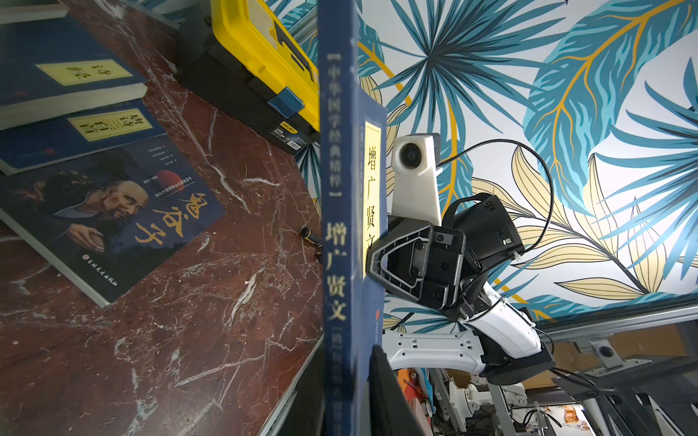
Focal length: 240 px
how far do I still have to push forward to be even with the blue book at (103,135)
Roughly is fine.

0.27 meters

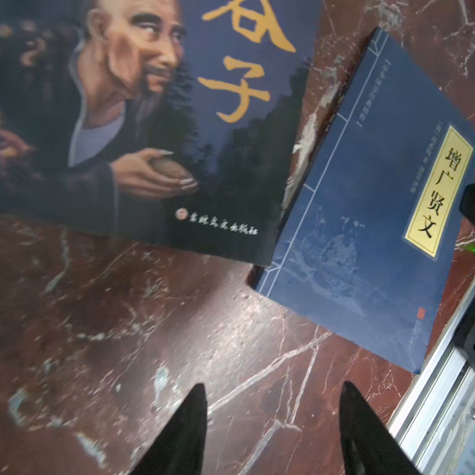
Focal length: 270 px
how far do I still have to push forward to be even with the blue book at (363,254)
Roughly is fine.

0.10 meters

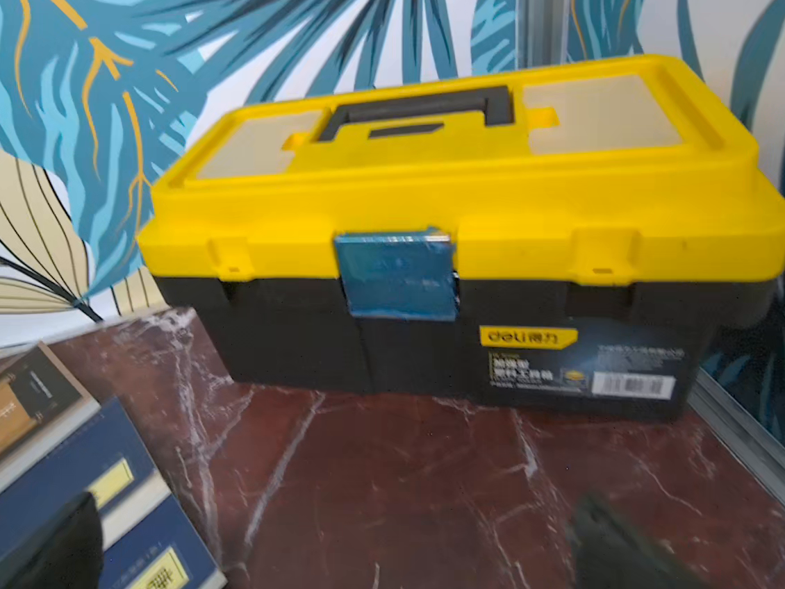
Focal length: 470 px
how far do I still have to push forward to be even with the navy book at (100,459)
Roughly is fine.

0.19 meters

